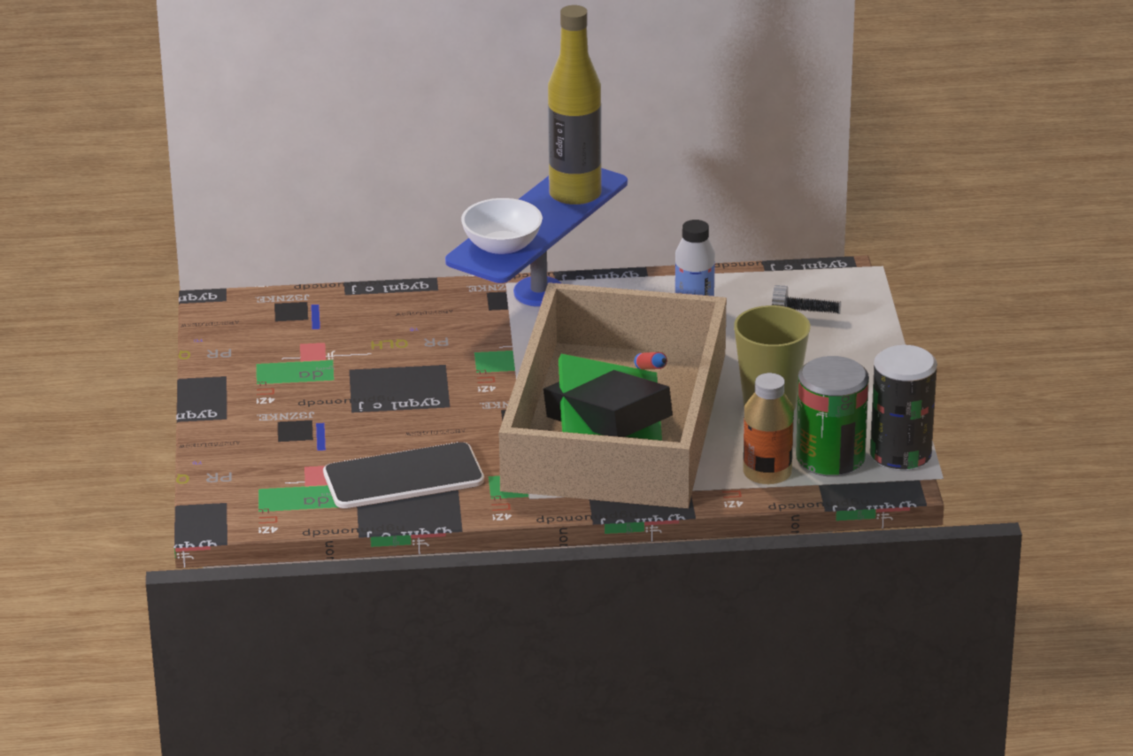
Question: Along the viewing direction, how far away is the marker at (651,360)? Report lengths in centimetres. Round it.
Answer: approx. 369 cm

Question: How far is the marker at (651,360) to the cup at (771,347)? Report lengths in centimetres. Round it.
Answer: approx. 13 cm

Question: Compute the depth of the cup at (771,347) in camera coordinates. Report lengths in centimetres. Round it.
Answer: approx. 369 cm

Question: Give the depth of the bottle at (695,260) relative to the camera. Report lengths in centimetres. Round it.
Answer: approx. 388 cm

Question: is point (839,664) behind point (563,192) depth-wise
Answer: no

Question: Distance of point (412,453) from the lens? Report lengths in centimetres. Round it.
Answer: approx. 369 cm

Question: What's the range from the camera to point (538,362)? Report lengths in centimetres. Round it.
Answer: approx. 376 cm

